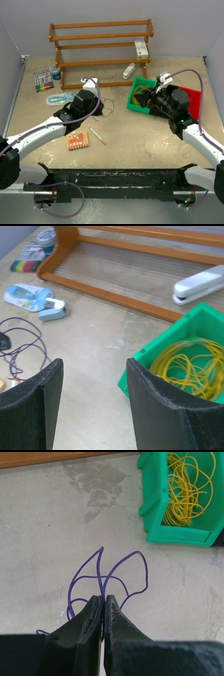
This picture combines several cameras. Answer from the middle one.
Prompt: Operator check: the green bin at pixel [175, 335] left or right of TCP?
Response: From what I can see, right.

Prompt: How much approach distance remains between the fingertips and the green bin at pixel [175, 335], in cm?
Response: Around 11.8cm forward.

